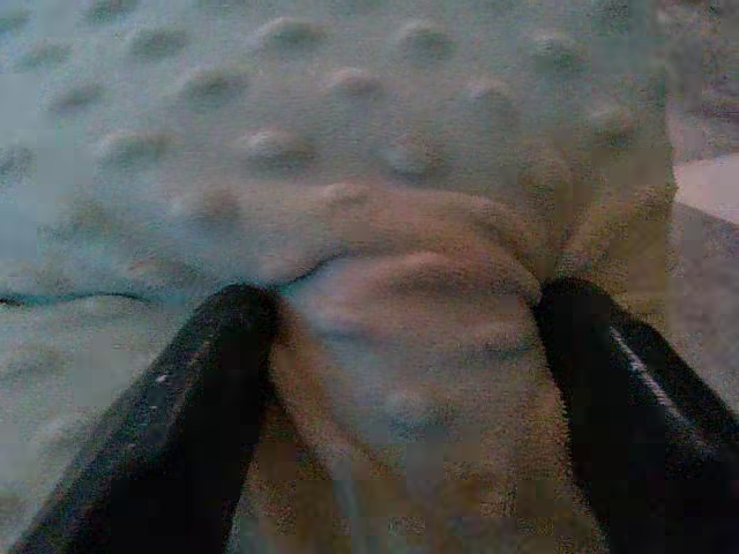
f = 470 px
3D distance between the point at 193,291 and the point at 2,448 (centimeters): 4
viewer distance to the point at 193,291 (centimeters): 10
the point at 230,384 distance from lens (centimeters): 8
